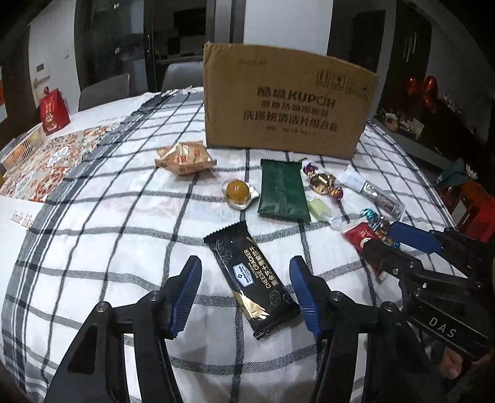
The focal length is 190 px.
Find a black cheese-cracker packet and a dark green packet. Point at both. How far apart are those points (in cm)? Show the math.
Black cheese-cracker packet: pixel (250, 272), depth ≈ 13.7 cm
Dark green packet: pixel (283, 190), depth ≈ 20.0 cm
Difference in the image plane ≈ 7.7 cm
Depth difference = 20.0 - 13.7 = 6.3 cm
Straight-line distance = sqrt(difference in the image plane^2 + depth difference^2) = sqrt(7.7^2 + 6.3^2) = 9.9 cm
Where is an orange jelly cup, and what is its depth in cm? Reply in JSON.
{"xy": [237, 192], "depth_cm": 19.1}
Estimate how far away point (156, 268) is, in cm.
14.2
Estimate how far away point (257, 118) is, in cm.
23.1
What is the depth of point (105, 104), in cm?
57.2
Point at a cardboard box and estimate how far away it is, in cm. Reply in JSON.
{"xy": [288, 115], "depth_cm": 22.4}
